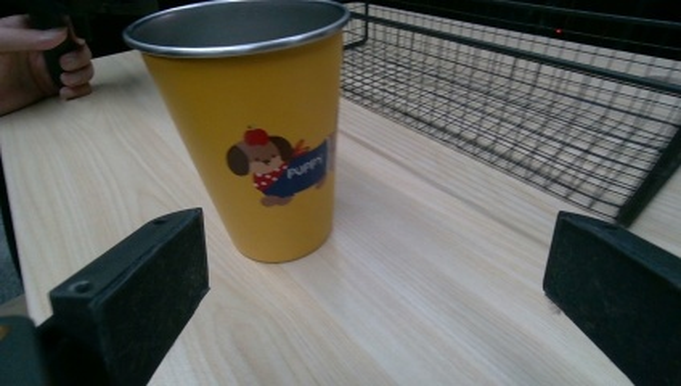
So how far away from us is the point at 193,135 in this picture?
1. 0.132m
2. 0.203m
1. 0.132m
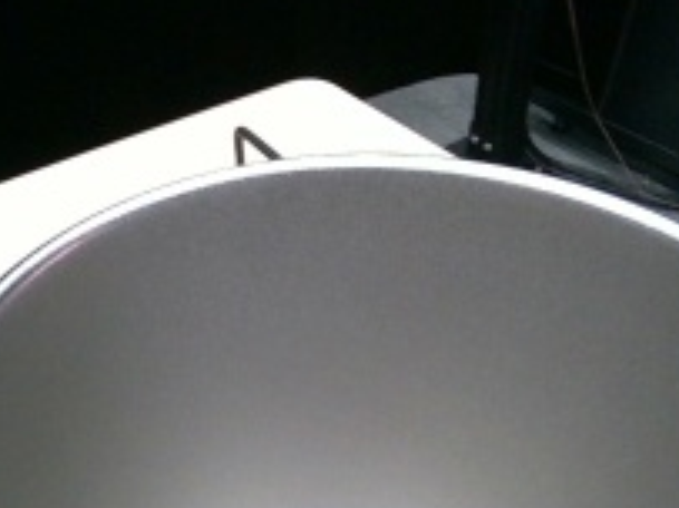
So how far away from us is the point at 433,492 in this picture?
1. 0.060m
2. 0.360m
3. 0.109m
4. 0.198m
3. 0.109m
